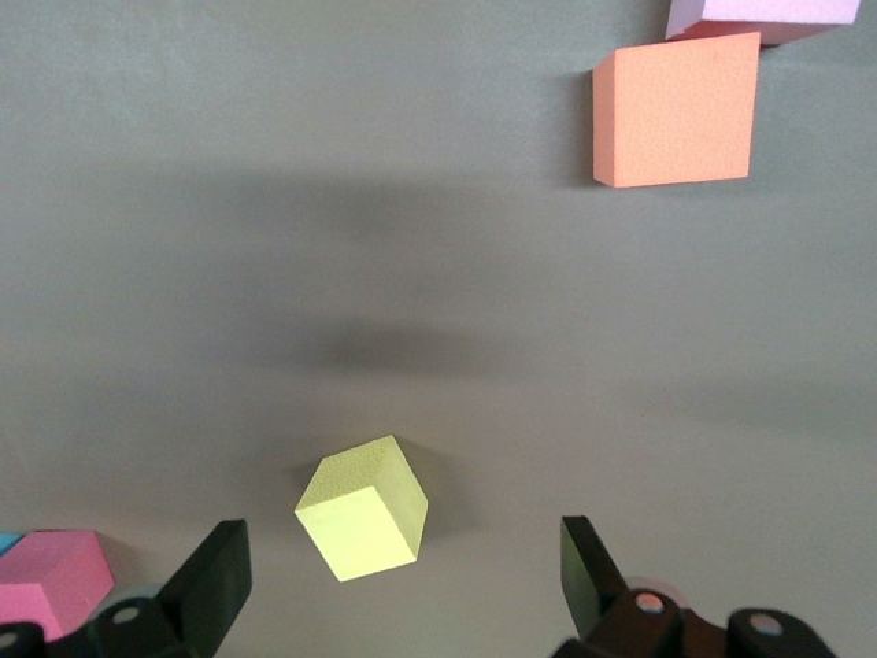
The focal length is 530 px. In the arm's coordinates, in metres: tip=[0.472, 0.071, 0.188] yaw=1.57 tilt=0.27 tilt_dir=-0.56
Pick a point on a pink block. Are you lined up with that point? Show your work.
Pink block: pixel (56, 576)
Where the gripper would land: (464, 323)
Offset right in the image ≈ -0.313 m
Offset up in the image ≈ -0.202 m
Image right, in the arm's axes = (cos(yaw), sin(yaw)) = (cos(1.57), sin(1.57)) = (0.001, 1.000)
Image up, in the arm's axes = (-sin(yaw), cos(yaw)) = (-1.000, 0.001)
Move = offset right * image right + offset up * image up = -0.313 * (0.001, 1.000) + (-0.202) * (-1.000, 0.001) = (0.202, -0.313) m
Goal = tip + move = (0.472, 0.071) + (0.202, -0.313) = (0.674, -0.242) m
Distance to move = sqrt(0.202^2 + (-0.313)^2) = 0.373 m
Lined up (within 0.02 m)? 0.373 >= 0.02, so no
